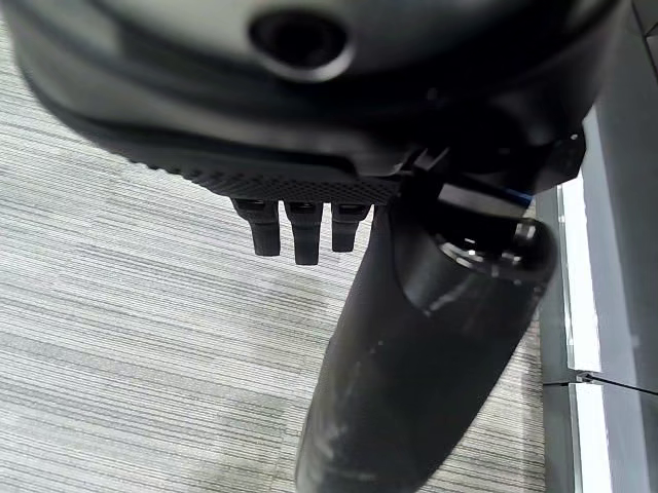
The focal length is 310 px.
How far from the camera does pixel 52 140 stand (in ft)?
2.074

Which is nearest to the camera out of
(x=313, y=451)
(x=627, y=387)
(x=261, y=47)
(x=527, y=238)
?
(x=261, y=47)

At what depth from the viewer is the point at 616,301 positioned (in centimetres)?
51.7

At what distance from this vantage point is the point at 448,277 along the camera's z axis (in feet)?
0.218

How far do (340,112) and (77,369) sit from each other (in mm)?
672

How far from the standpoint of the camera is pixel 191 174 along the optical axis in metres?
0.070

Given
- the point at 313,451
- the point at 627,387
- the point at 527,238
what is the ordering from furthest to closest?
the point at 627,387 → the point at 313,451 → the point at 527,238

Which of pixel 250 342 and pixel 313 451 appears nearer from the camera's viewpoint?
pixel 313 451

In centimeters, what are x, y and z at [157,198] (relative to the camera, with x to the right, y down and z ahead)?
(-37.7, -12.2, 62.9)

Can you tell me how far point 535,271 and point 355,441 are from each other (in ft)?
0.221

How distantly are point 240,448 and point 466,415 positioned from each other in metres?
0.550

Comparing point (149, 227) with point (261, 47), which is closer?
point (261, 47)

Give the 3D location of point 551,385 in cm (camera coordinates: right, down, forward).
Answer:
(39.3, 24.1, 59.2)

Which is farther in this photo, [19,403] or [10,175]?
[10,175]

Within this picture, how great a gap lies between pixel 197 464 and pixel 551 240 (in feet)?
2.006

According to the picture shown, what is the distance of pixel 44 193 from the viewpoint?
59.5 cm

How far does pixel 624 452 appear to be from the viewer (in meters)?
0.438

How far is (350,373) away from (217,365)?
536 mm

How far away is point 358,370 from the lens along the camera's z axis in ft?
0.280

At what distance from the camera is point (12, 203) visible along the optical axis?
579 mm

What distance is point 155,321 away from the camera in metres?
0.556

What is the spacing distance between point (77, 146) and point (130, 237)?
240 millimetres

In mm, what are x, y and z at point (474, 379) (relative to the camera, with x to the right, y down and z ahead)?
(32, 29, 76)
